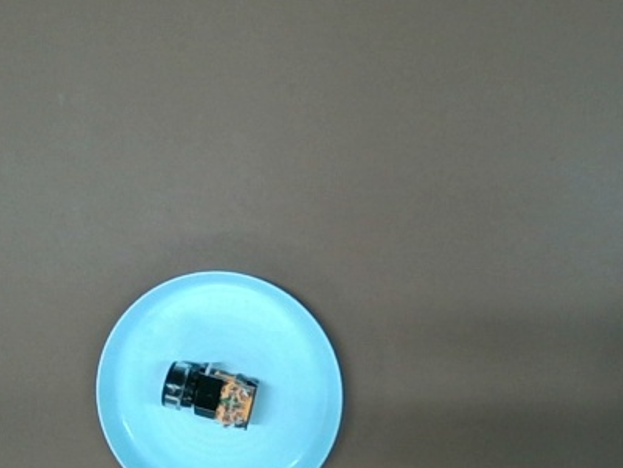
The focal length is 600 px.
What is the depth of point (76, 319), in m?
0.477
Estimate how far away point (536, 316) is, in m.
0.437
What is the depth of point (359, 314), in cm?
45.2
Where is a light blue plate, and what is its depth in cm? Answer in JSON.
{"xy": [236, 322], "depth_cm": 45.9}
